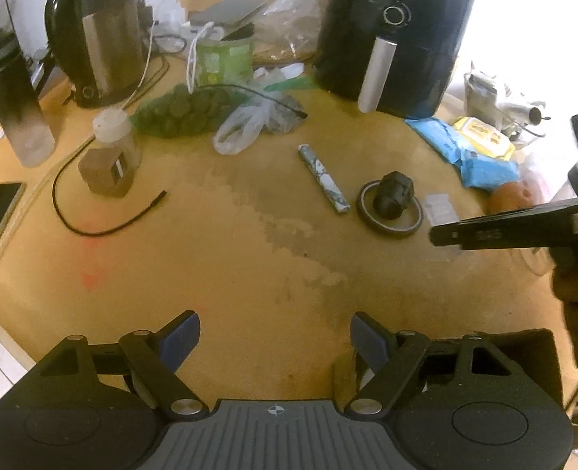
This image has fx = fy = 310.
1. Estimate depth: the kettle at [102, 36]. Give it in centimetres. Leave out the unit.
35.6
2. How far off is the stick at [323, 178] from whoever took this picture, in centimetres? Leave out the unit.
37.3
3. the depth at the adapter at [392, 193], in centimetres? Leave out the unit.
33.6
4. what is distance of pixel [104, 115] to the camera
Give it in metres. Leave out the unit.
0.302
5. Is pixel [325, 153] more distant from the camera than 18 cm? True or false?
True
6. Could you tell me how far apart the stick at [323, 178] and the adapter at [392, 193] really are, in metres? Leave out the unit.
0.088
